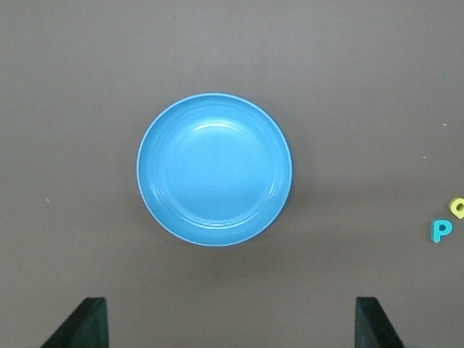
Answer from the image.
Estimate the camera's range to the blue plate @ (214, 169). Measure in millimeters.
About 553 mm from the camera.
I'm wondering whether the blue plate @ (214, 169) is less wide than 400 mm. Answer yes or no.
yes
